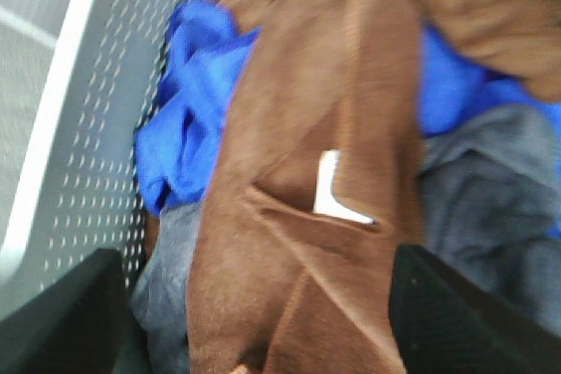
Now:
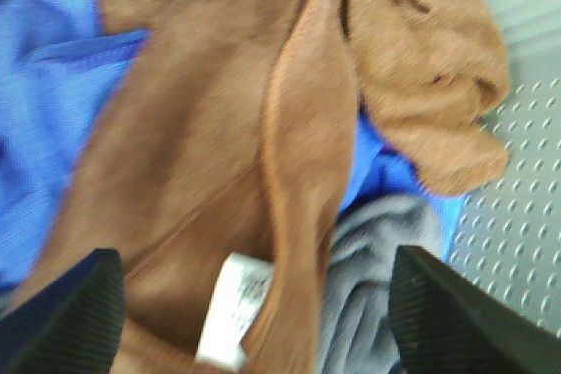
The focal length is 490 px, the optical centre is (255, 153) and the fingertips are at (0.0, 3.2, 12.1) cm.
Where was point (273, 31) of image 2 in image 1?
out of view
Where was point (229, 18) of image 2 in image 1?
out of view
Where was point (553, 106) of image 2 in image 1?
out of view
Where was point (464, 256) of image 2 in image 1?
out of view
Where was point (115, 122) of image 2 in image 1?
[246, 81]
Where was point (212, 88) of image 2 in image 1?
[305, 47]
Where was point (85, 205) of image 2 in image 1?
[235, 134]
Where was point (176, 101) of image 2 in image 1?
[283, 60]
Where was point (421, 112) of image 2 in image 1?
[493, 26]
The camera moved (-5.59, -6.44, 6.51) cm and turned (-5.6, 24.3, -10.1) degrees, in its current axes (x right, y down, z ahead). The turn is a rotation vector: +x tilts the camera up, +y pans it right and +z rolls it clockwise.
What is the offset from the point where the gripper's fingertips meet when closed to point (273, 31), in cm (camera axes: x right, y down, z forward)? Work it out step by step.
Same point in image 1: out of view, so can't triangulate
Depth: about 19.9 cm
Right of the camera = (x - centre x) * depth / focal length = (273 - 255) * 19.9 / 490 = 0.7 cm
Down from the camera = (y - centre y) * depth / focal length = (31 - 153) * 19.9 / 490 = -5.0 cm
Offset = (right, down, depth) - fingertips = (0.7, -5.0, 19.9) - (0.0, 3.2, 12.1) = (0.7, -8.2, 7.8) cm
Between the fingers? no
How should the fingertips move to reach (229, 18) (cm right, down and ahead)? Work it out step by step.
Same point in image 1: out of view, so can't triangulate
Depth: about 20.2 cm
Right of the camera = (x - centre x) * depth / focal length = (229 - 255) * 20.2 / 490 = -1.1 cm
Down from the camera = (y - centre y) * depth / focal length = (18 - 153) * 20.2 / 490 = -5.6 cm
Offset = (right, down, depth) - fingertips = (-1.1, -5.6, 20.2) - (0.0, 3.2, 12.1) = (-1.1, -8.8, 8.1) cm
Between the fingers? no
